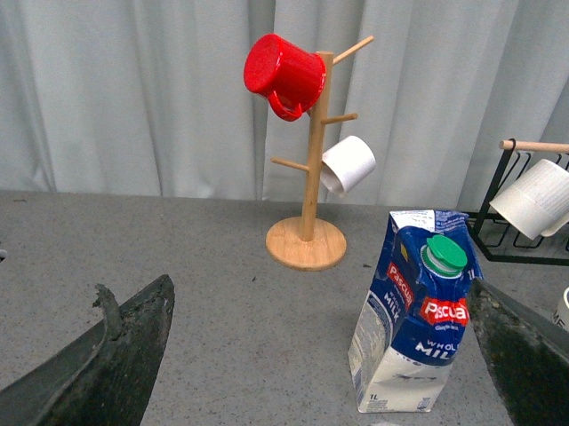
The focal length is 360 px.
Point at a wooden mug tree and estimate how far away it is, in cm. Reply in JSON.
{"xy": [305, 243], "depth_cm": 56.6}
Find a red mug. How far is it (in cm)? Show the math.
Pixel: (287, 74)
Endpoints: (246, 59), (319, 96)
Size in pixels = sqrt((319 - 246)**2 + (96 - 59)**2) = 82 px
Physical size ~ 9.2 cm
Distance = focal length * physical size / size in pixels = 360 * 9.2 / 82 = 40.4 cm
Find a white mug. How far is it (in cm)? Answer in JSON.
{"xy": [534, 203], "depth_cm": 50.6}
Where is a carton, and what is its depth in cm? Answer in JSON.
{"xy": [413, 317], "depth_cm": 26.9}
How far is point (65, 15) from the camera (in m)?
0.523
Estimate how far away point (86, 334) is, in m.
0.072
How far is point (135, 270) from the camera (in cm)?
51.1
